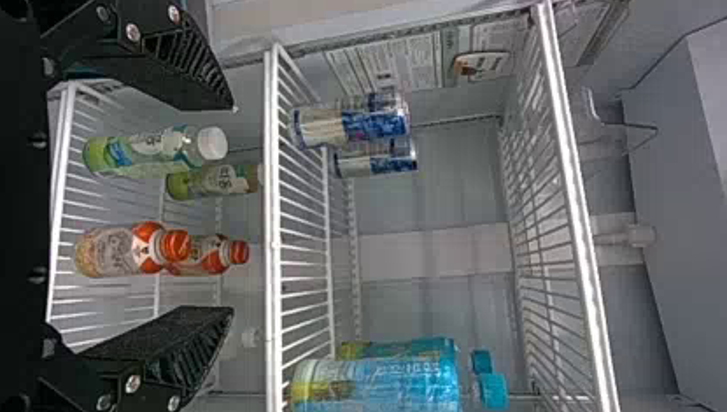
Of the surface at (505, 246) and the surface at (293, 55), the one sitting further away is the surface at (505, 246).
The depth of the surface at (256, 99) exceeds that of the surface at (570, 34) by 0.105m.
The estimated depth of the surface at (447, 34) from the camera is 0.440m.
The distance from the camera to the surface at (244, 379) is 0.727m.
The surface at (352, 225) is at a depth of 0.698m.
